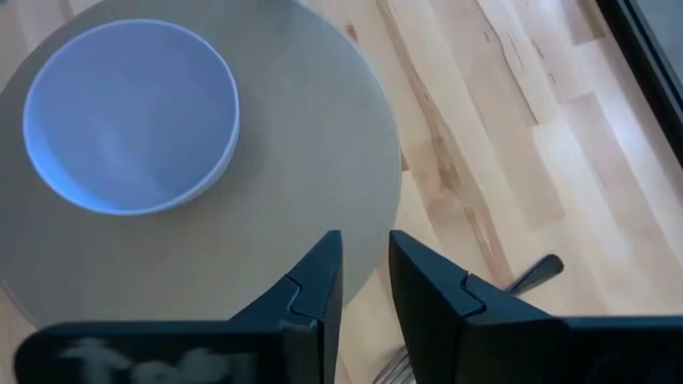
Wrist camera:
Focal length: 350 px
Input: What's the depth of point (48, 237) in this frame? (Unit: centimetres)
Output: 30.6 centimetres
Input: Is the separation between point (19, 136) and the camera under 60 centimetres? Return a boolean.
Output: True
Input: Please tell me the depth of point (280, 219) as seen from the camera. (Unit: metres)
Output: 0.325 metres
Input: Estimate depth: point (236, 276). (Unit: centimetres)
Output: 31.5 centimetres
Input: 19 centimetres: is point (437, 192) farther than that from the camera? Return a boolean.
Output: True
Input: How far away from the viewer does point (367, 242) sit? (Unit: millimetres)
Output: 327 millimetres
